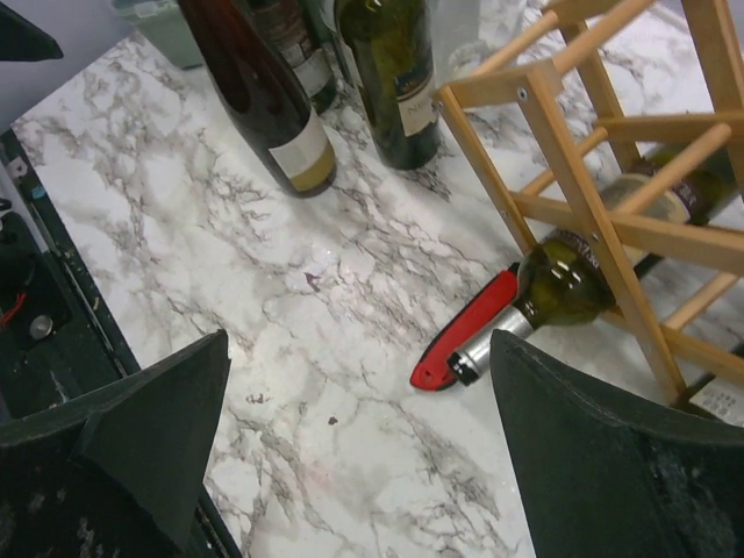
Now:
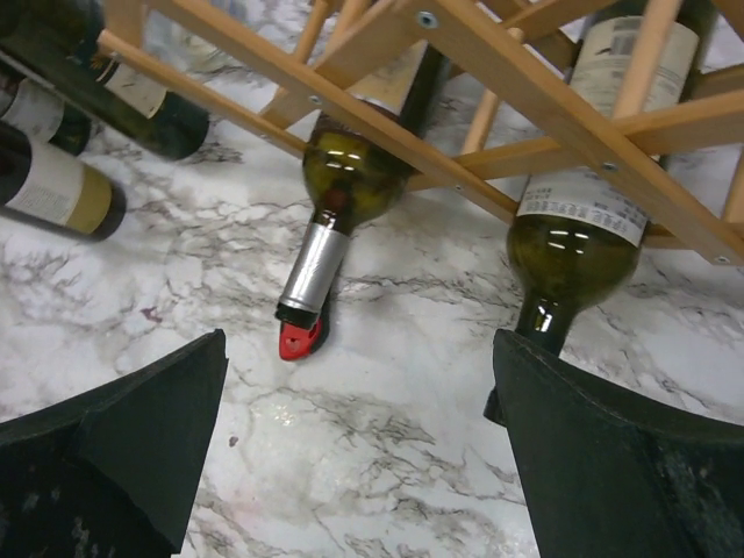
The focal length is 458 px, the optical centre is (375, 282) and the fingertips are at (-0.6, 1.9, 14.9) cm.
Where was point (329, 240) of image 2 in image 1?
[520, 326]
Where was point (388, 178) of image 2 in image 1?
[592, 306]
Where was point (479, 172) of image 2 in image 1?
[672, 348]
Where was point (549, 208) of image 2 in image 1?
[726, 416]
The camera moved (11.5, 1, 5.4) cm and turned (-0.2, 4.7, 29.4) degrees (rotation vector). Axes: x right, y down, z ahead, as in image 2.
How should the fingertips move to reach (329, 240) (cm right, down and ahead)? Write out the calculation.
Match in image 1: (520, 326)
Lens distortion: small
With the camera's turn undone = (520, 326) rotated by (0.2, -4.7, -29.4) degrees = (484, 258)
Shift in x = 484 − 329 = 155 px
Pixels from centre = 484 − 375 = 109 px
Depth = (focal length × move right − pixels from centre × move ahead) ÷ shift = (458 × 11.5 − 109 × 5.4) ÷ 155 = (5267 − 588.6) ÷ 155 = 4678.4 ÷ 155 = 30.2 cm
Right of the camera = (x − centre x) × depth ÷ focal length = (329 − 375) × 30.2 ÷ 458 = -3.0 cm
Down from the camera = (y − centre y) × depth ÷ focal length = (240 − 282) × 30.2 ÷ 458 = -2.8 cm
Offset = (right, down, depth) − fingertips = (-3.0, -2.8, 30.2) − (-0.6, 1.9, 14.9) = (-2.4, -4.7, 15.3) cm
If I closed now, would that point be between the fingertips? no
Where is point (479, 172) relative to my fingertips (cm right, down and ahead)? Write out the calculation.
Match in image 1: (672, 348)
Lens distortion: small
With the camera's turn undone = (672, 348) rotated by (0.2, -4.7, -29.4) degrees = (617, 206)
Shift in x = 617 − 479 = 138 px
Pixels from centre = 617 − 375 = 242 px
Depth = (focal length × move right − pixels from centre × move ahead) ÷ shift = (458 × 11.5 − 242 × 5.4) ÷ 138 = (5267 − 1306.8) ÷ 138 = 3960.2 ÷ 138 = 28.7 cm
Right of the camera = (x − centre x) × depth ÷ focal length = (479 − 375) × 28.7 ÷ 458 = 6.5 cm
Down from the camera = (y − centre y) × depth ÷ focal length = (172 − 282) × 28.7 ÷ 458 = -6.9 cm
Offset = (right, down, depth) − fingertips = (6.5, -6.9, 28.7) − (-0.6, 1.9, 14.9) = (7.1, -8.8, 13.8) cm
If I closed now, would that point be between the fingertips? no
